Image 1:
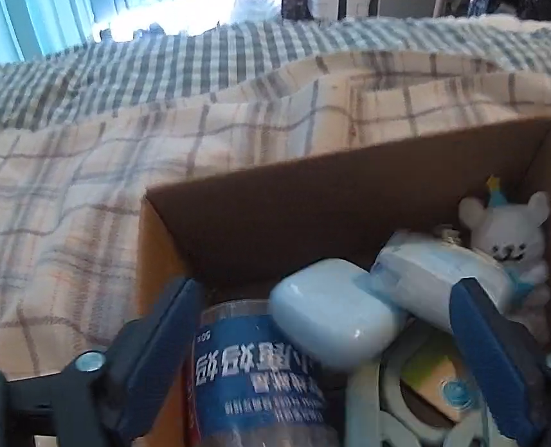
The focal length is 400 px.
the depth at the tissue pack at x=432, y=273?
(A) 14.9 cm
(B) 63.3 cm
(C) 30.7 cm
(A)
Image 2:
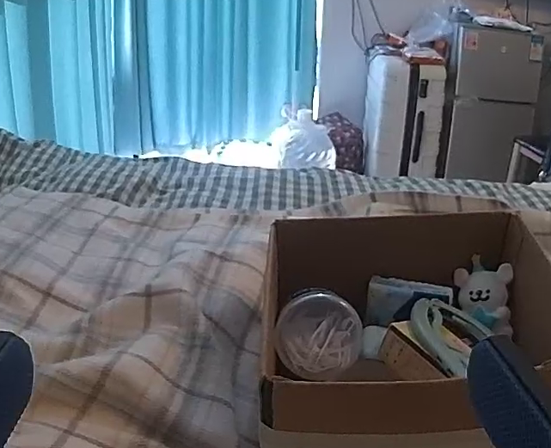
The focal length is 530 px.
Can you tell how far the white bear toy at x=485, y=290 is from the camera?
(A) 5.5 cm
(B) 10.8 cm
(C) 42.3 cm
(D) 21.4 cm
(C)
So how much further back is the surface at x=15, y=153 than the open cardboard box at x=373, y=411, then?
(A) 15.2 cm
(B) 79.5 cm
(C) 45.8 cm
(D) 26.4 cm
(C)
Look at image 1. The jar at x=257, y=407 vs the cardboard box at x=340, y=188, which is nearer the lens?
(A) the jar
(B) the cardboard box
(A)
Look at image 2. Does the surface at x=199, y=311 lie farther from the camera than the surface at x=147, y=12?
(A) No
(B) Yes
(A)
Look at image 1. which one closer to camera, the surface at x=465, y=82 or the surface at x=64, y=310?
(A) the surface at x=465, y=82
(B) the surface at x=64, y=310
(B)
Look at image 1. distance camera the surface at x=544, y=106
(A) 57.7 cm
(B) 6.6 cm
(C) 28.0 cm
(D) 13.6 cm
(C)
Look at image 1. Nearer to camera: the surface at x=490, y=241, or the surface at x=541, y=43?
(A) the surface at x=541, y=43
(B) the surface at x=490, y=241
(B)
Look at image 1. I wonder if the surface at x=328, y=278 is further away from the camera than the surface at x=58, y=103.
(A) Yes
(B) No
(B)
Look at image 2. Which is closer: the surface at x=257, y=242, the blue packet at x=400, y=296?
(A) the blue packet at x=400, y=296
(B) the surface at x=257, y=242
(A)
